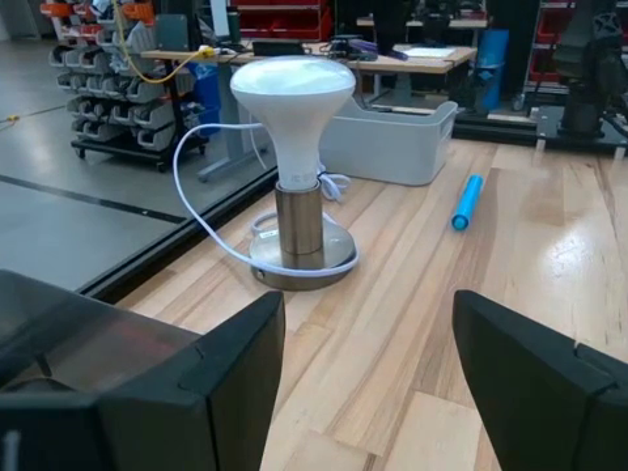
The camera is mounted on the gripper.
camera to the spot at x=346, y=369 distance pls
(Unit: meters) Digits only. 0.285
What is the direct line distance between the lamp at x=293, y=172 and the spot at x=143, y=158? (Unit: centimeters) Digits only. 318.8
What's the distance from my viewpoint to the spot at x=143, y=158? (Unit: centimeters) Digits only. 323.2
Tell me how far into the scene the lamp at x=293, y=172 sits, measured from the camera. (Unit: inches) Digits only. 13.7
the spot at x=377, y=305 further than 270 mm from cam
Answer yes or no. Yes
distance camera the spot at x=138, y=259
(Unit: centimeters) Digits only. 39.1
